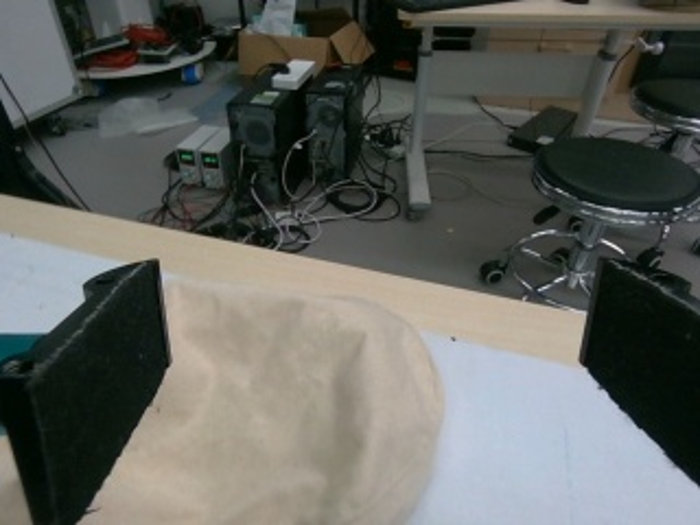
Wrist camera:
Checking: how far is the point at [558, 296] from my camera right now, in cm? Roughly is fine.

126

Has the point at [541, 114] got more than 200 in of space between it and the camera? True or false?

False.

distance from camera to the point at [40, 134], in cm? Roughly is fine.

216

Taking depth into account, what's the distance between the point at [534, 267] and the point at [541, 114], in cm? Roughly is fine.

117

